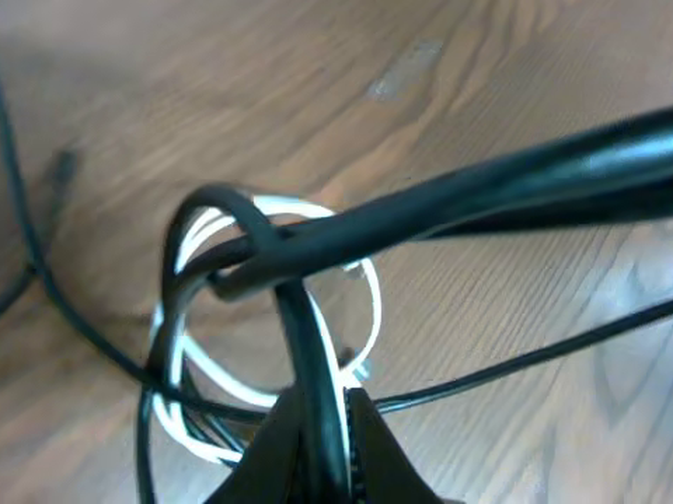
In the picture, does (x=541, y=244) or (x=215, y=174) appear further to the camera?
(x=541, y=244)

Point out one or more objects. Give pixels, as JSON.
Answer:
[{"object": "black cable", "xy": [310, 366]}, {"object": "thicker black arm cord", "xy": [546, 177]}]

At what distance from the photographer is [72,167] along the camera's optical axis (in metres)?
0.21

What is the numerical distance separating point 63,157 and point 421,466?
23.4cm

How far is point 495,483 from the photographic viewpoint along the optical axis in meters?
0.25

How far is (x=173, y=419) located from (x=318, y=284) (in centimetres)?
9.6

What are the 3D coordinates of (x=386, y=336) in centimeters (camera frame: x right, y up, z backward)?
(2.7, -4.6, -25.1)

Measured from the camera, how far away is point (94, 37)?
9.23 inches

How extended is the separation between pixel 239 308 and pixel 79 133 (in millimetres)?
115

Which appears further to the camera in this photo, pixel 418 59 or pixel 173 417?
pixel 418 59

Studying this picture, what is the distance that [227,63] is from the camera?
26.2 cm

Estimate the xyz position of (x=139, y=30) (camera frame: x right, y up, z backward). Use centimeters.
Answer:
(-10.9, 12.2, -24.6)

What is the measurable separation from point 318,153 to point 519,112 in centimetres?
18.3

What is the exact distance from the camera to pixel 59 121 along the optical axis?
8.43 inches

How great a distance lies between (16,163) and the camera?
20.1 centimetres

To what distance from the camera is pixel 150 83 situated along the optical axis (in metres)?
0.24

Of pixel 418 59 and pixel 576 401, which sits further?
pixel 418 59

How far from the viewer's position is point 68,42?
227 mm
